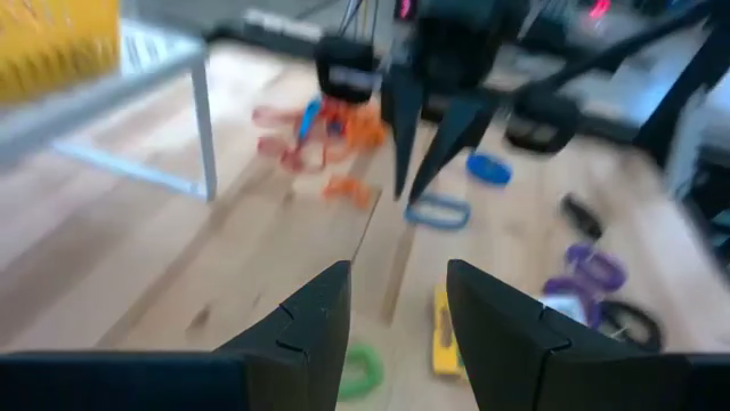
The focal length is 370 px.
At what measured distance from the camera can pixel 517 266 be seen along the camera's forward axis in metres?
0.341

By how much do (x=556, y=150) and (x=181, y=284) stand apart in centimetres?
28.7

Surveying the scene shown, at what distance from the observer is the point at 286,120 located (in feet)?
1.542

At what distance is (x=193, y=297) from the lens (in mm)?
265

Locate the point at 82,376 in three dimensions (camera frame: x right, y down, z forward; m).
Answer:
(-0.027, 0.016, 0.035)

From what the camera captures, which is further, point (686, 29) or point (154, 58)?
point (686, 29)

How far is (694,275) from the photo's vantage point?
370mm

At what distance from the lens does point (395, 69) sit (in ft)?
0.848

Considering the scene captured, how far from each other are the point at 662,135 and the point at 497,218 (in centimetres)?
35.6

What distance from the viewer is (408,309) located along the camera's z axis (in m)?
0.286

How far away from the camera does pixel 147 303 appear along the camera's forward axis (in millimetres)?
256

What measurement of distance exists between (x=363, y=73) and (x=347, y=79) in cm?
1.3

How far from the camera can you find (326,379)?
72mm

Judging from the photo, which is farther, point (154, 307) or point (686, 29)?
point (686, 29)

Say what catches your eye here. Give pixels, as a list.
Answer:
- ring (359, 371)

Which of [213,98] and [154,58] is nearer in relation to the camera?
[154,58]

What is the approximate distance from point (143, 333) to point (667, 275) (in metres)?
0.463

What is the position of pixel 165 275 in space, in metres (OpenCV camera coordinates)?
(-0.152, 0.050, 0.275)
